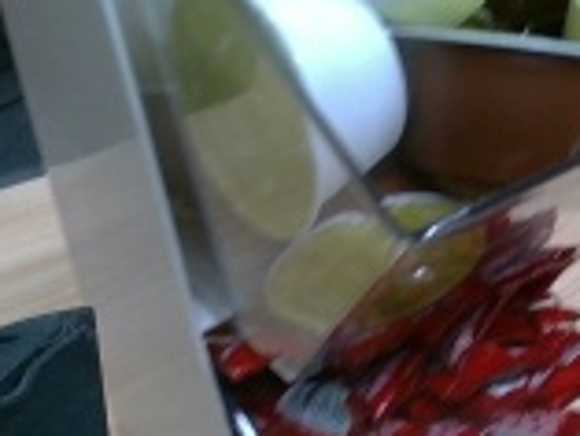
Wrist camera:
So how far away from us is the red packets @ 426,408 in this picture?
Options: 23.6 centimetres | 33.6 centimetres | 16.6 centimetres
23.6 centimetres
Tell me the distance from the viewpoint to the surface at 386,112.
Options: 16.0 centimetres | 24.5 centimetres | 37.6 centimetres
16.0 centimetres
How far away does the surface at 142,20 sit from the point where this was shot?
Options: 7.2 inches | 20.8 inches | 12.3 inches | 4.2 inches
7.2 inches
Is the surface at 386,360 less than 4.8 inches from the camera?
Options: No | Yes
No
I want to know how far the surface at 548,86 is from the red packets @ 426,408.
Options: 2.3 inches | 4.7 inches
4.7 inches
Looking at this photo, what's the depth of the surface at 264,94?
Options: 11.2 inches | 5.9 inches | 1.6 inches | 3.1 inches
5.9 inches
